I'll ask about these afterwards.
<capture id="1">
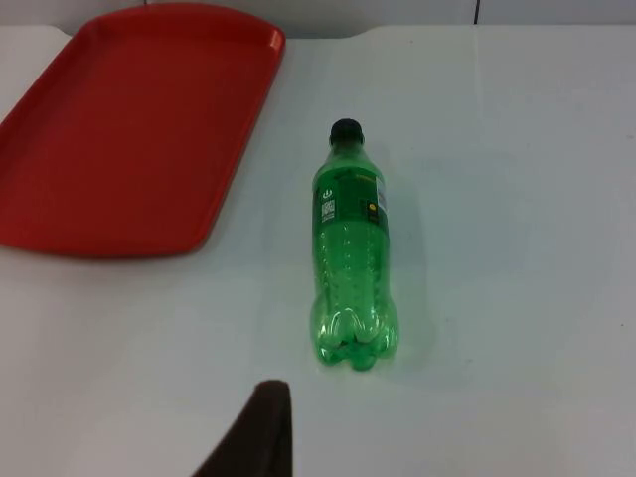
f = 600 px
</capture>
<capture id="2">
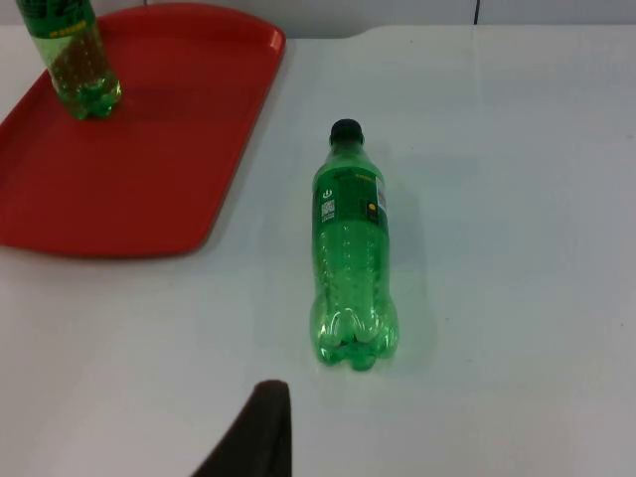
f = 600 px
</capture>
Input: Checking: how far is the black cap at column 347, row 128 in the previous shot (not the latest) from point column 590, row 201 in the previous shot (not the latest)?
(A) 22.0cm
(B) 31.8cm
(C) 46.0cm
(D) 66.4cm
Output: (A)
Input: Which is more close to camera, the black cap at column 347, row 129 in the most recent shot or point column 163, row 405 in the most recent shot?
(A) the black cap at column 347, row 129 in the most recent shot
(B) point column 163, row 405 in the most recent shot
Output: (B)
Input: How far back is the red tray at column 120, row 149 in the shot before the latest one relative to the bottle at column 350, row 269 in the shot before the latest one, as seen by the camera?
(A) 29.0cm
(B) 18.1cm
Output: (B)
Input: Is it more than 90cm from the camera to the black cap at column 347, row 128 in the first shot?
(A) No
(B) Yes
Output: (A)
